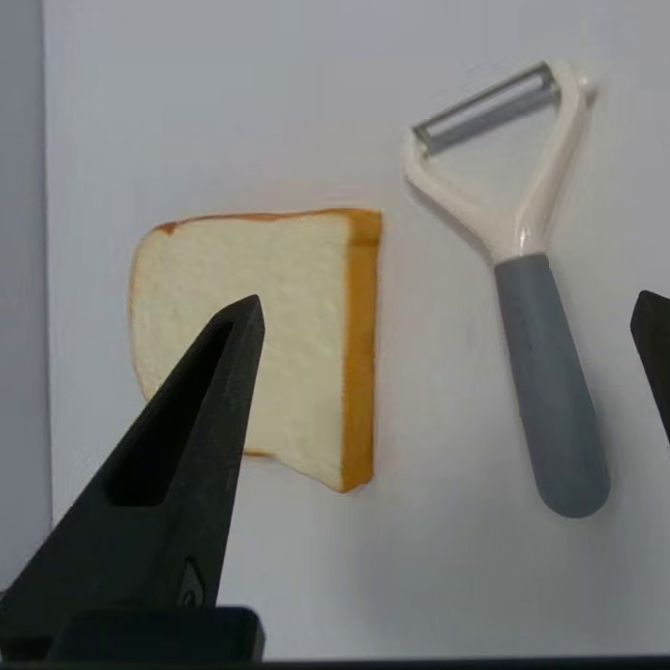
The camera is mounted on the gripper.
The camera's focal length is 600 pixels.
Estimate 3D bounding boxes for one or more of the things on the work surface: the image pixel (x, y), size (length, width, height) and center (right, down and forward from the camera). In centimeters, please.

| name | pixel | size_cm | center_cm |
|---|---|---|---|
| white and gray peeler | [556, 410] | [14.6, 6.5, 1.9] | [6.9, -1.7, 18.8] |
| bread slice | [313, 274] | [13.1, 10.7, 2.2] | [-3.8, -0.1, 27.5] |

